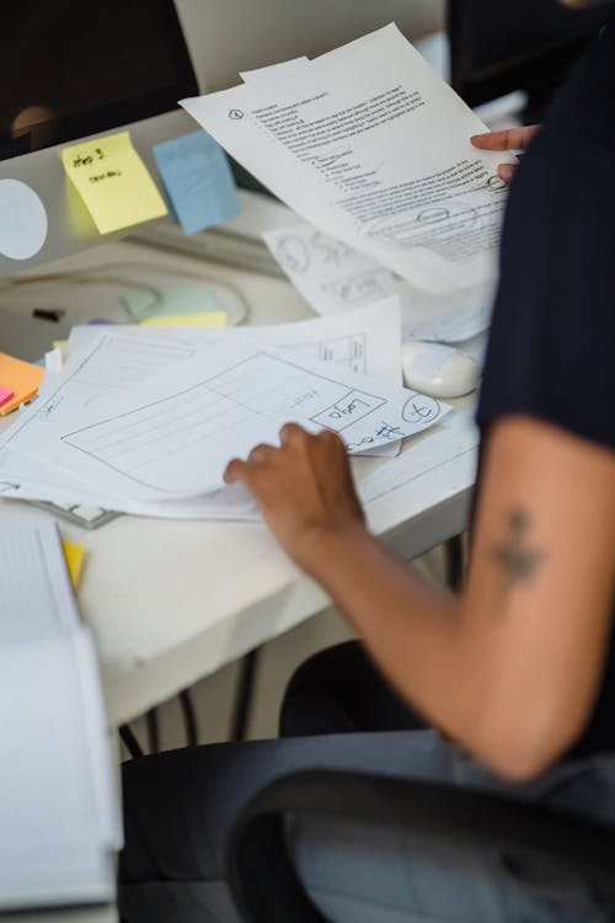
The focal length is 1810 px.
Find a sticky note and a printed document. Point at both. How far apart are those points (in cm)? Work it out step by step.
Sticky note: at (113, 182), depth ≈ 163.0 cm
Printed document: at (372, 158), depth ≈ 151.6 cm
Difference across the image ≈ 22.9 cm
Depth difference = 163.0 − 151.6 = 11.4 cm
Distance = √(difference across the image² + depth difference²) = √(22.9² + 11.4²) = 25.6 cm
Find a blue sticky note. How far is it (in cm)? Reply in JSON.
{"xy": [197, 180], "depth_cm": 170.5}
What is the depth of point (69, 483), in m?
1.41
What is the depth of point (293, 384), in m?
1.50
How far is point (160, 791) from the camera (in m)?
1.42
